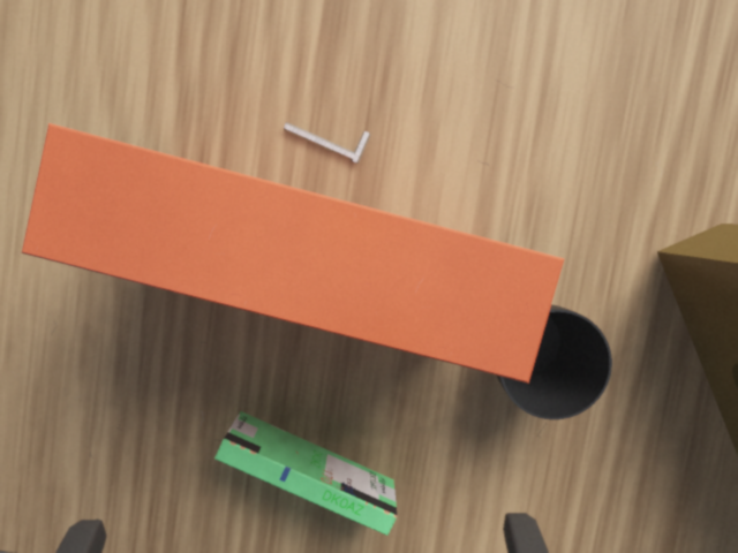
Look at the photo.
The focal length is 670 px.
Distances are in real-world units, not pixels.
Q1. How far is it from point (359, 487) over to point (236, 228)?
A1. about 187 mm

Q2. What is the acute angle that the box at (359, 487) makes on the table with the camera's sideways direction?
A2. about 25°

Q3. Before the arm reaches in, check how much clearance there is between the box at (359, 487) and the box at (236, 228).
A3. about 86 mm

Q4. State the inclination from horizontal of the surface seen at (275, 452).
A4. about 90°

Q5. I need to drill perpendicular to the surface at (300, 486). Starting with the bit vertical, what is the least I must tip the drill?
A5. about 0°

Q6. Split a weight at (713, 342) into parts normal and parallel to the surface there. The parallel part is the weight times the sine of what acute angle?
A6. about 90°

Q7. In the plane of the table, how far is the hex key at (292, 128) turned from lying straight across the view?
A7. about 24°

